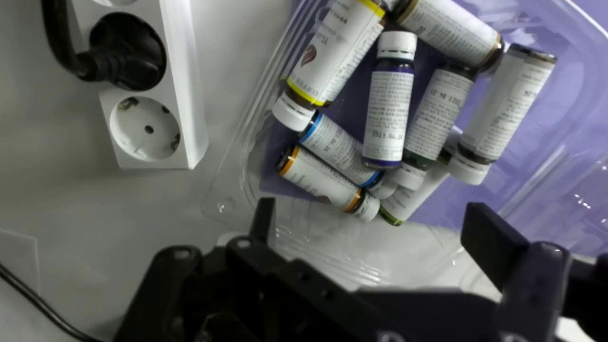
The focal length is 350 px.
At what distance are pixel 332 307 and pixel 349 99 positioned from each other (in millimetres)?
169

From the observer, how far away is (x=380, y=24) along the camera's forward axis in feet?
0.597

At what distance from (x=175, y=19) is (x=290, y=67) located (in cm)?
6.9

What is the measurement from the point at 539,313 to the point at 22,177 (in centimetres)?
32.4

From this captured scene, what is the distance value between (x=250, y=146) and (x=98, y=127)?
4.15 inches

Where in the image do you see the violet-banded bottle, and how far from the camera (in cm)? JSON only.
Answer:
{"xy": [389, 104], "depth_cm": 19.7}

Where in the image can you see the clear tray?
[555,119]

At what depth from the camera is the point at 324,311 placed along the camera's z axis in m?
0.079

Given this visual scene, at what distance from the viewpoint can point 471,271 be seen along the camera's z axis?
11.81 inches

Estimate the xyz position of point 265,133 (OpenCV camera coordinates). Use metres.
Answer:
(-0.028, -0.027, 0.243)

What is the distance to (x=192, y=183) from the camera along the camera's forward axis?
0.861 ft

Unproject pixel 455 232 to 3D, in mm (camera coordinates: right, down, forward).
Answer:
(120, 48, 280)

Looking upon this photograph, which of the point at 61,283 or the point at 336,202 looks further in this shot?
the point at 61,283

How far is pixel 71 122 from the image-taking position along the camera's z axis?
241 mm

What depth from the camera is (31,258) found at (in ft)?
0.983

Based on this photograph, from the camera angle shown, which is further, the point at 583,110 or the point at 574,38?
the point at 583,110

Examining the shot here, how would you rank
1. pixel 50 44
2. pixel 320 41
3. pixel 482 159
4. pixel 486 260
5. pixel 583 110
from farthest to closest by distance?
pixel 583 110, pixel 482 159, pixel 320 41, pixel 486 260, pixel 50 44

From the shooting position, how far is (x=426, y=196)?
0.781 feet

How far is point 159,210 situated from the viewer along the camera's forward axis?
0.274 metres
